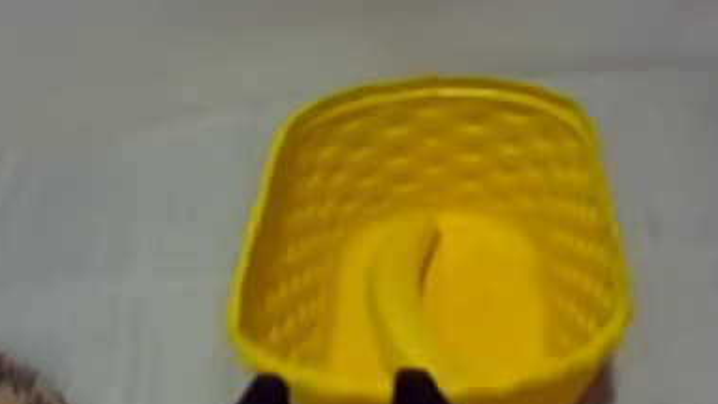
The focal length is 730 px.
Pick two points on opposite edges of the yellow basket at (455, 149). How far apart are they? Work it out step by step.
Real span ≈ 18.1 cm
Opposite edges: (235, 283), (623, 260)
Span in the image = sqrt((623 - 235)^2 + (283 - 260)^2) = 389 px
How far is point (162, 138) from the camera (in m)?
0.607
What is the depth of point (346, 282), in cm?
46.2
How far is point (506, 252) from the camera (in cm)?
46.7
